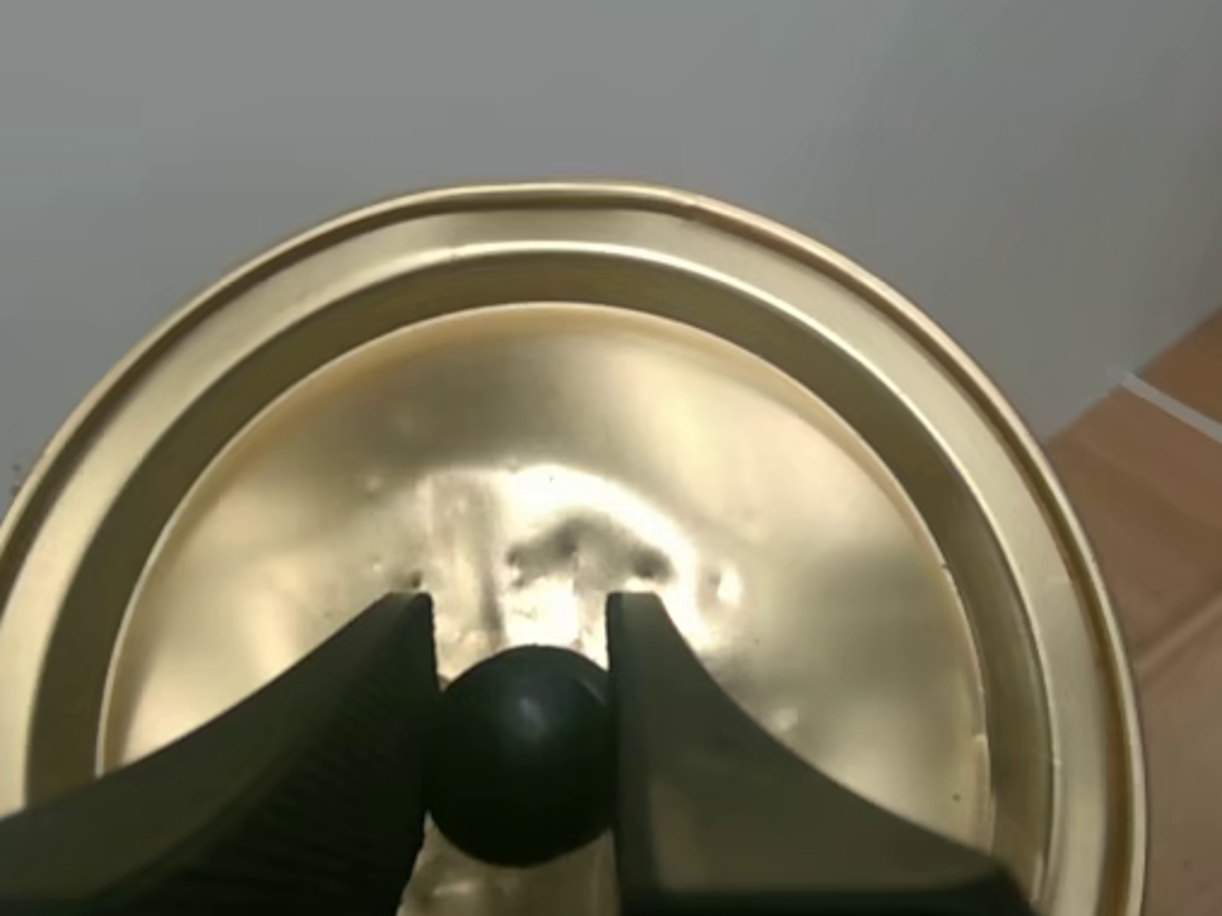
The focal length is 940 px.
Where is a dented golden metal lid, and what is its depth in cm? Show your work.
Location: (521, 403)
Edge pixels: (30, 480), (1107, 606)
Apparent size = √((1107 − 30)² + (606 − 480)²) = 1084 px
Physical size ≈ 15.8 cm
Distance from the camera = focal length × physical size ÷ apparent size = 940 × 15.8 ÷ 1084 = 13.7 cm
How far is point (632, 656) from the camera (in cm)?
9.7
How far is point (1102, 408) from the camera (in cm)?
63.4
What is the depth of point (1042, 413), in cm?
61.4
